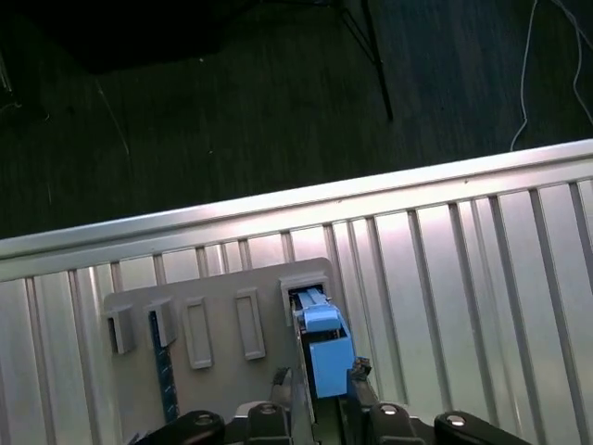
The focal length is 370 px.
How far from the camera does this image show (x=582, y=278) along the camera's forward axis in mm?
338

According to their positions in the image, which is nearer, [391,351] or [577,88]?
[391,351]

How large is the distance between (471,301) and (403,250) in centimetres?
7.8

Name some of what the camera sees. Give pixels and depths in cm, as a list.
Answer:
- thin blue card [163,372]: 30.1 cm

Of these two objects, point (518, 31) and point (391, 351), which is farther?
point (518, 31)

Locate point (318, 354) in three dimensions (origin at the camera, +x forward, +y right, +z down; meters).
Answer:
(0.176, 0.010, 0.061)

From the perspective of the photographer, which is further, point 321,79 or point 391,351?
point 321,79

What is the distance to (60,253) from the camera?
0.334 m

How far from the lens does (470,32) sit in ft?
3.958

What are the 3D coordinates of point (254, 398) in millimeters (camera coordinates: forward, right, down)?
(314, -36, 148)

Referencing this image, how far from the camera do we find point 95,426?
32.3 centimetres

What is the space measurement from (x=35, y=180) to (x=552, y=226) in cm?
132.8

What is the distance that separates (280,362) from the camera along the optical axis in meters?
0.320

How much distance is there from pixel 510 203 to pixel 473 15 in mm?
1176

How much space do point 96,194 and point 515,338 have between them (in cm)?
116.2

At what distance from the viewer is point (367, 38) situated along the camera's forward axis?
43.95 inches

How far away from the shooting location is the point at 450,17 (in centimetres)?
121.0

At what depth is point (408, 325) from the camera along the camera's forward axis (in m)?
0.334
